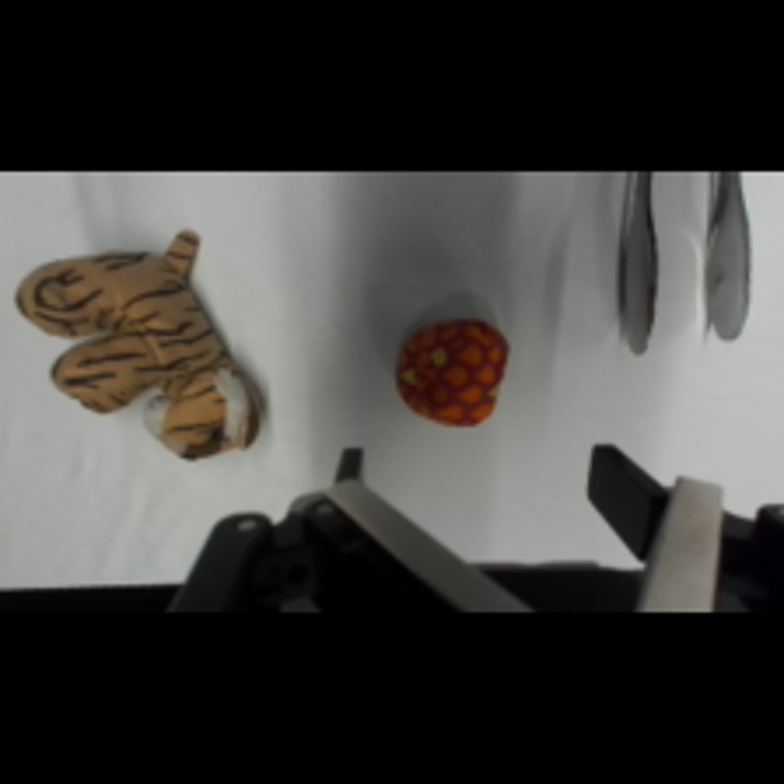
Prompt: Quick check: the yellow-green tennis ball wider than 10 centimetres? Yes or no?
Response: No yellow-green tennis ball in view.

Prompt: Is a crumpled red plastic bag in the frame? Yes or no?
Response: No.

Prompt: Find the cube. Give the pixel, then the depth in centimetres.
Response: Cube not found.

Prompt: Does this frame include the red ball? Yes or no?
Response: Yes.

